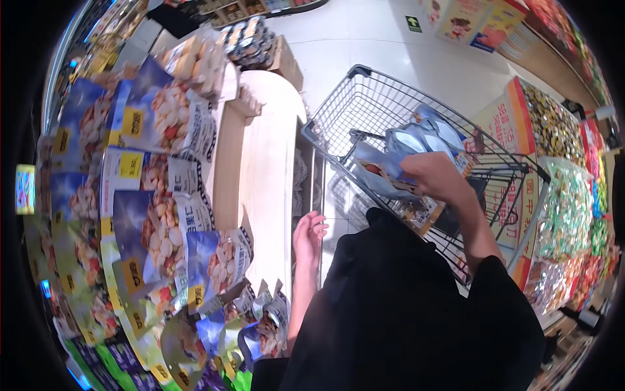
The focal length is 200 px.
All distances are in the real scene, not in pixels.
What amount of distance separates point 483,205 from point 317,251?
1.044 meters

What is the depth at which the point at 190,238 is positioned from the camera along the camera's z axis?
0.355 metres

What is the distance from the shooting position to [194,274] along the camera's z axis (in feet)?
1.190

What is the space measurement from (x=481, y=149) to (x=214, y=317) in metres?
1.483

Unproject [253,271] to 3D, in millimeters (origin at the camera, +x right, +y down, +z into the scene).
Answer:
(-239, 254, 646)

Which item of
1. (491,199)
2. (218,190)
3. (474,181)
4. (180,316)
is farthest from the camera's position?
(491,199)

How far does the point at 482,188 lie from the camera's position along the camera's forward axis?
22.65 inches

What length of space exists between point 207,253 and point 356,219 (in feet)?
3.415

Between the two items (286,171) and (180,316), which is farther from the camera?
(286,171)

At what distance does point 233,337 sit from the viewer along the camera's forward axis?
38.7 cm

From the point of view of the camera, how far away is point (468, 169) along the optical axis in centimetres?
64.4

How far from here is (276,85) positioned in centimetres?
81.5

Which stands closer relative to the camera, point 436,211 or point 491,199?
point 436,211

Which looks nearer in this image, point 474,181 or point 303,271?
point 303,271

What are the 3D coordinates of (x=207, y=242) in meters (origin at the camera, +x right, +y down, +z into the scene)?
(-0.269, 0.102, 0.410)

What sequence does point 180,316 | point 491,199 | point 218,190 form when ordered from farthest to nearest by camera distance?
point 491,199 → point 218,190 → point 180,316

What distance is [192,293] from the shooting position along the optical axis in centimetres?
35.4

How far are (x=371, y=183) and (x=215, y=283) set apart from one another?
1.596 ft

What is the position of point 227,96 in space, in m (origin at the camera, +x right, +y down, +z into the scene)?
(-0.287, -0.315, 0.506)

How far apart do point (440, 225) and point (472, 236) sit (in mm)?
474

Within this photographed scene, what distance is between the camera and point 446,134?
0.566 metres

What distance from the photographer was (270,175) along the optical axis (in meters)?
0.648

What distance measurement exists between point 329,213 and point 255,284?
78.1 centimetres
